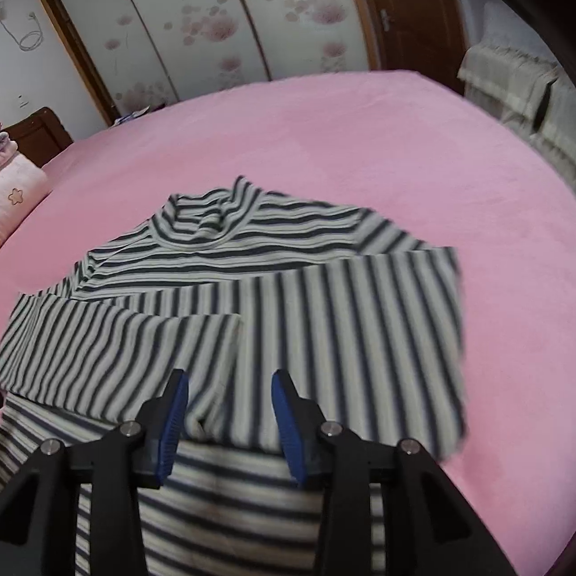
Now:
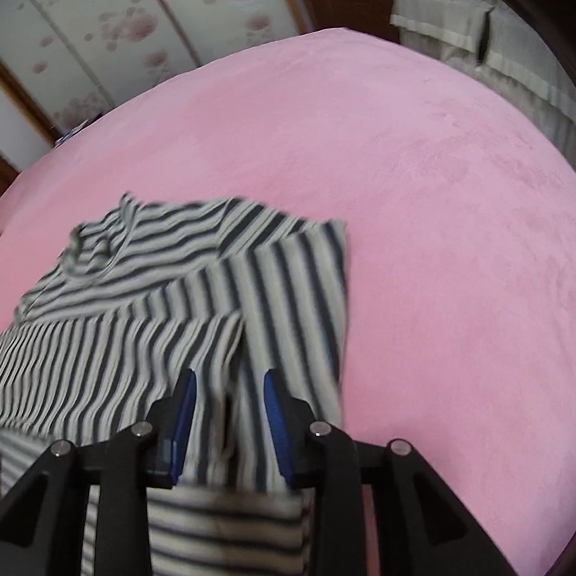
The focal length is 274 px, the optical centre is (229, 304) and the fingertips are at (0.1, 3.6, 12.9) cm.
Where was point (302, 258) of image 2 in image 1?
[430, 270]
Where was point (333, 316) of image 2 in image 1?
[457, 320]
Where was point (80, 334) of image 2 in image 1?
[187, 299]
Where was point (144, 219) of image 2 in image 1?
[269, 203]
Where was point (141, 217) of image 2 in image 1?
[265, 200]
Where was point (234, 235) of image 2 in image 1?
[370, 238]
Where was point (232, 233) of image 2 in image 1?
[369, 236]
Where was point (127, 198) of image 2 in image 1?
[244, 180]
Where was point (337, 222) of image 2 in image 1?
[454, 248]
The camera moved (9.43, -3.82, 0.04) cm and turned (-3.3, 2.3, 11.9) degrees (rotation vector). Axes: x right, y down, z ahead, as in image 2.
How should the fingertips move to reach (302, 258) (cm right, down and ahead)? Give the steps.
Same point in image 1: (430, 270)
Lens distortion: too large to triangulate
Estimated depth ≈ 17.7 cm
Right of the camera ≈ 4.9 cm
Down from the camera ≈ -3.1 cm
From the fingertips = (right, down, depth) − fingertips = (4.9, -3.1, 17.7) − (0.1, 3.6, 12.9) = (4.8, -6.7, 4.8) cm
Would closing now pinch that exact spot? no
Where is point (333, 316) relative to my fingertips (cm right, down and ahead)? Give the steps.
Same point in image 1: (457, 320)
Lens distortion: too large to triangulate
Estimated depth ≈ 15.2 cm
Right of the camera ≈ 6.1 cm
Down from the camera ≈ 0.7 cm
From the fingertips = (right, down, depth) − fingertips = (6.1, 0.7, 15.2) − (0.1, 3.6, 12.9) = (6.0, -2.9, 2.3) cm
Would closing now pinch that exact spot? no
